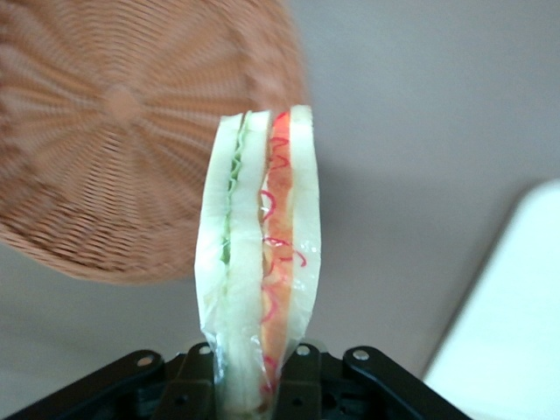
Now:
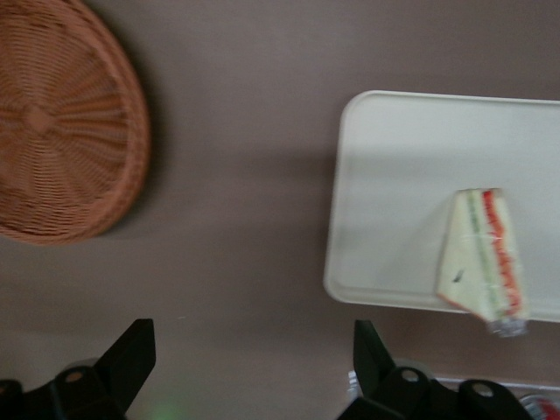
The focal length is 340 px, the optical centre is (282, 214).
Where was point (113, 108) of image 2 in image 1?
hidden
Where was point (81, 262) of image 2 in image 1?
[109, 298]
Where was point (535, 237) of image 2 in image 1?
out of view
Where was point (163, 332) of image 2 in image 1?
hidden
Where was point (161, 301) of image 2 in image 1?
hidden
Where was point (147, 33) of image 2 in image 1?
[315, 35]
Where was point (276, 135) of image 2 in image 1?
[433, 204]
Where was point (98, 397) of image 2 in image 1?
on the gripper
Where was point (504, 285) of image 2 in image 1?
out of view
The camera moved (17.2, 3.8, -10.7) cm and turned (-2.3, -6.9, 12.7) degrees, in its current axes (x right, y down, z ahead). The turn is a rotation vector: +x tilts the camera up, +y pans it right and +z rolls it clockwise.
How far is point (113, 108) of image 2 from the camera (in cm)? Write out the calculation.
Same point in image 1: hidden, so can't triangulate
Depth ≈ 38.6 cm
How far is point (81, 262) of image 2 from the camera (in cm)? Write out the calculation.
Same point in image 1: (109, 298)
Lens distortion: small
Without the rotation = (109, 298) rotated by (2.3, 6.9, -12.7) degrees = (178, 310)
Disparity in x = 178 − 81 = 97 px
Pixels from centre = 178 − 282 = -104 px
Depth = (focal length × move right − pixels from centre × move ahead) / disparity = (340 × 17.2 − (-104) × (-10.7)) / 97 = (5848 − 1112.8) / 97 = 4735.2 / 97 = 48.8 cm
